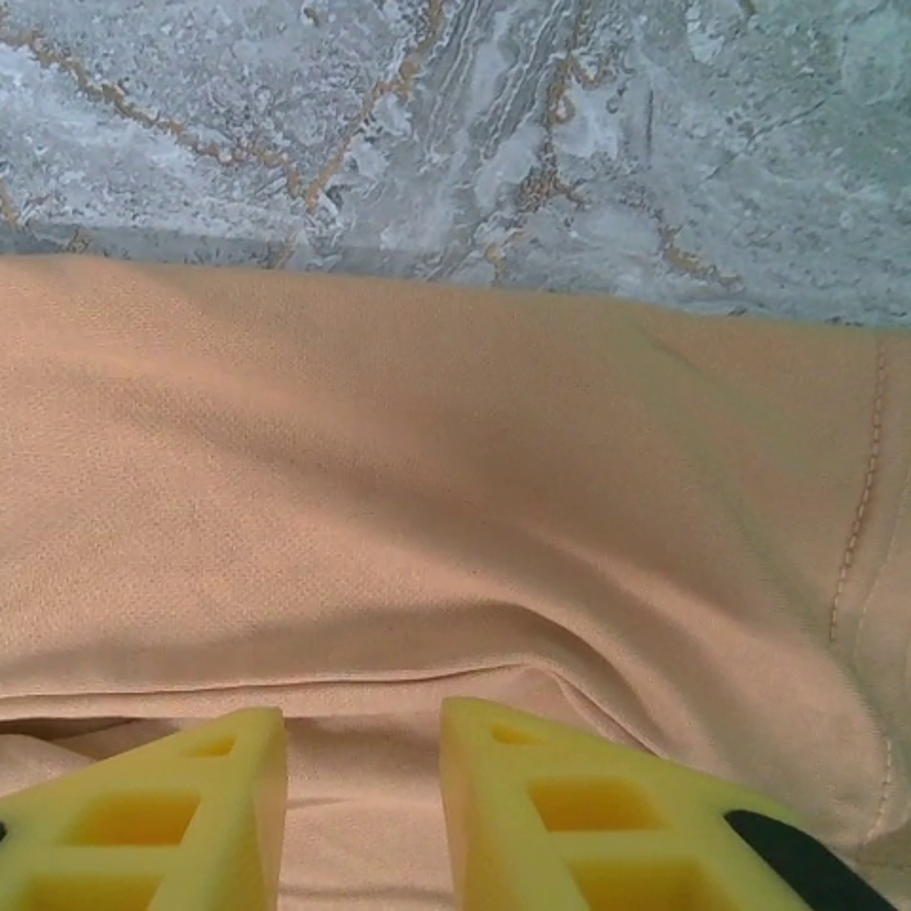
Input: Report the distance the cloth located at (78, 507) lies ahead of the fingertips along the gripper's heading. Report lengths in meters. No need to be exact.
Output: 0.06m
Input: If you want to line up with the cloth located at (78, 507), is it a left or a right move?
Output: left
